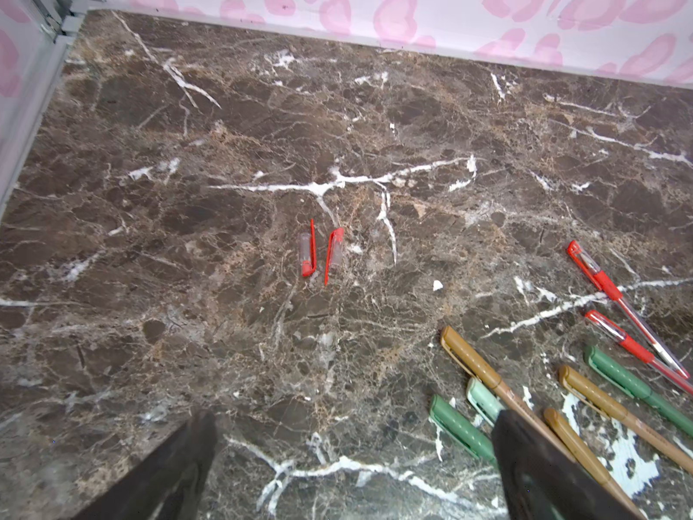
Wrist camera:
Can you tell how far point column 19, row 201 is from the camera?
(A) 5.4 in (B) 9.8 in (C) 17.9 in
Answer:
B
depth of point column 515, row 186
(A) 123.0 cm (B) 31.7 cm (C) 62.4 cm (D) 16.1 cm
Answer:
B
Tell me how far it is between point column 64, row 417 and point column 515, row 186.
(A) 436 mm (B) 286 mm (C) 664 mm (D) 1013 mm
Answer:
A
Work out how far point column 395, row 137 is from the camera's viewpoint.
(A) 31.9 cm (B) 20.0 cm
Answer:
A
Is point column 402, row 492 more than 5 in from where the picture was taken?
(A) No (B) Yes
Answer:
B
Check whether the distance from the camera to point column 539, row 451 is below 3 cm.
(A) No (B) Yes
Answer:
A
